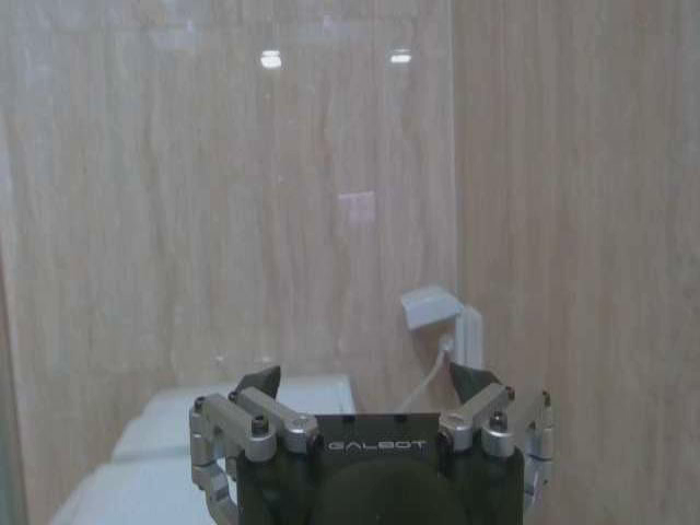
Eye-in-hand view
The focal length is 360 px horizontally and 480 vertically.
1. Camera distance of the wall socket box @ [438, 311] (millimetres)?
698 millimetres
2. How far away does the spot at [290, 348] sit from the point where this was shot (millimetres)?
789 millimetres
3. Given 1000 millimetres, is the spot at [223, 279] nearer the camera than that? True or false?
True
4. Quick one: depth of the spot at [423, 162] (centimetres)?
78.0 centimetres
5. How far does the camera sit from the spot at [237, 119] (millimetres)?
753 millimetres
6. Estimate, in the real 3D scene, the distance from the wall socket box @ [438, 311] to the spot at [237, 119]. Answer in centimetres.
51.6 centimetres
